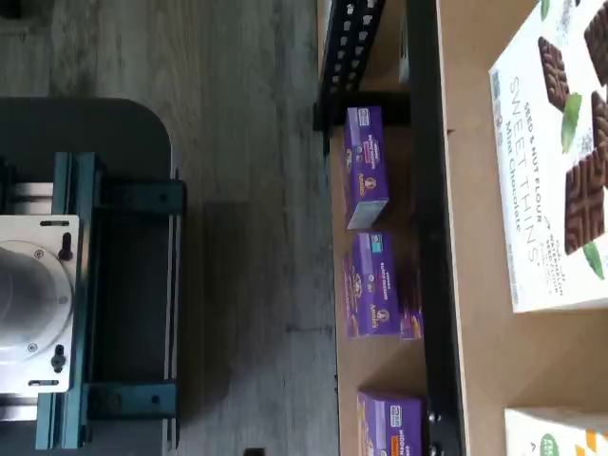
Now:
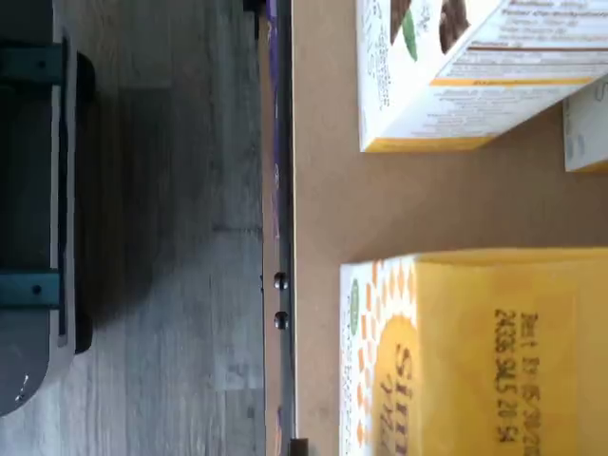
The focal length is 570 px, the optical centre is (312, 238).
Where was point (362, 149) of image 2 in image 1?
[516, 311]
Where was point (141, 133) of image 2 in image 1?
[221, 241]
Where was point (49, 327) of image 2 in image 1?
[162, 435]
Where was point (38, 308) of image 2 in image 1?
[156, 417]
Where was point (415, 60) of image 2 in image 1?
[601, 278]
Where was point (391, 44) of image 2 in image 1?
[566, 253]
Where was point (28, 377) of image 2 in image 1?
out of view
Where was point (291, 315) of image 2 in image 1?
[458, 450]
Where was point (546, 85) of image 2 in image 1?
out of view
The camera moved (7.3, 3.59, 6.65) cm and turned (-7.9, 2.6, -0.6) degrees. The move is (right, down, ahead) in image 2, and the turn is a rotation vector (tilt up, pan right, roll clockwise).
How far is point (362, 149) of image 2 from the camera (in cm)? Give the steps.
In image 1: (516, 311)
Lens distortion: small
With the camera's turn undone = (516, 311) rotated by (7.9, -2.6, 0.6) degrees = (485, 233)
Shift in x = 485 − 362 = 123 px
Pixels from centre = 485 − 312 = 173 px
Depth = (focal length × move right − pixels from centre × move ahead) / shift = (570 × 7.3 − 173 × 6.65) / 123 = (4161 − 1150.45) / 123 = 3010.55 / 123 = 24.5 cm
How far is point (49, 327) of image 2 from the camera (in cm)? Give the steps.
In image 1: (162, 435)
Lens distortion: small
With the camera's turn undone = (162, 435) rotated by (7.9, -2.6, 0.6) degrees = (138, 351)
Shift in x = 138 − 49 = 89 px
Pixels from centre = 138 − 312 = -174 px
Depth = (focal length × move right − pixels from centre × move ahead) / shift = (570 × 7.3 − (-174) × 6.65) / 89 = (4161 − (-1157.1)) / 89 = 5318.1 / 89 = 59.8 cm
